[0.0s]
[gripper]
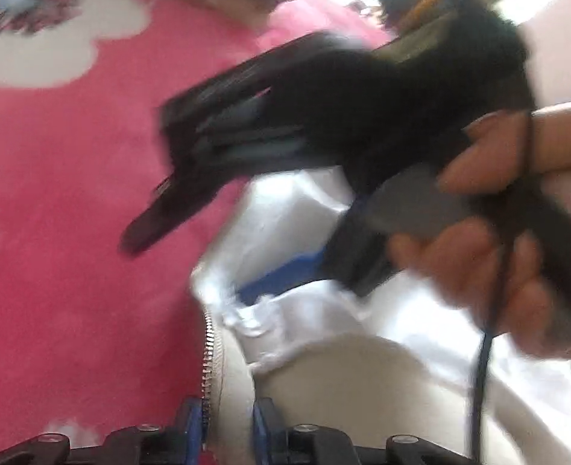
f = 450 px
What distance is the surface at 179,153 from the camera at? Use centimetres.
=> 16.4
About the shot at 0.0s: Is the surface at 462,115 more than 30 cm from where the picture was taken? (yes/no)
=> No
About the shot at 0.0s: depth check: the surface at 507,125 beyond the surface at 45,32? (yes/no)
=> No
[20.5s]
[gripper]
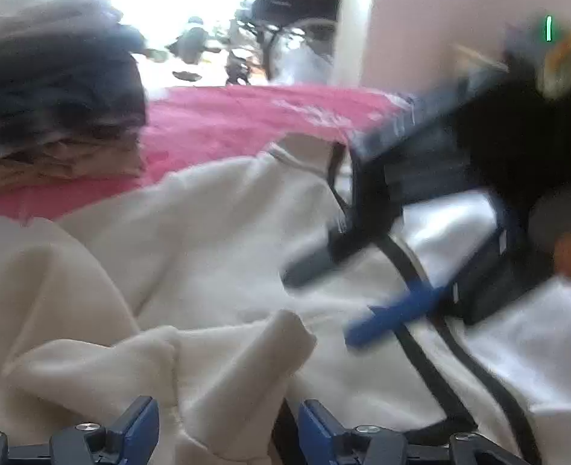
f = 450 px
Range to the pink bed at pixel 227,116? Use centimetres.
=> 62.5
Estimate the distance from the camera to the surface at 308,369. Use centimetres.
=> 25.0
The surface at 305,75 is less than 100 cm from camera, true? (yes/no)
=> No
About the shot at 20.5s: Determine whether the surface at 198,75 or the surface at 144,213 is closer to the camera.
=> surface at 144,213
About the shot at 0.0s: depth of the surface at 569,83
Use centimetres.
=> 156.9
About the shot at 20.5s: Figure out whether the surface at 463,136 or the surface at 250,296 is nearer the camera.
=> surface at 463,136
